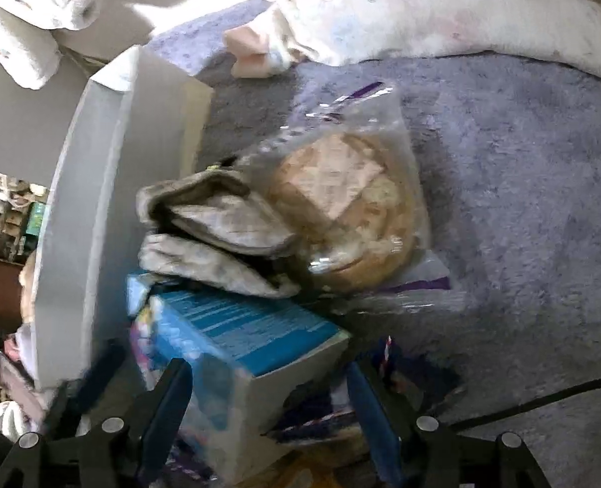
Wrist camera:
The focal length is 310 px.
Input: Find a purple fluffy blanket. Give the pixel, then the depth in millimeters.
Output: (x=525, y=178), 131 mm
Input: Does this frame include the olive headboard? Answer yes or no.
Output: no
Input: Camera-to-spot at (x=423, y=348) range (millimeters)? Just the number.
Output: 139
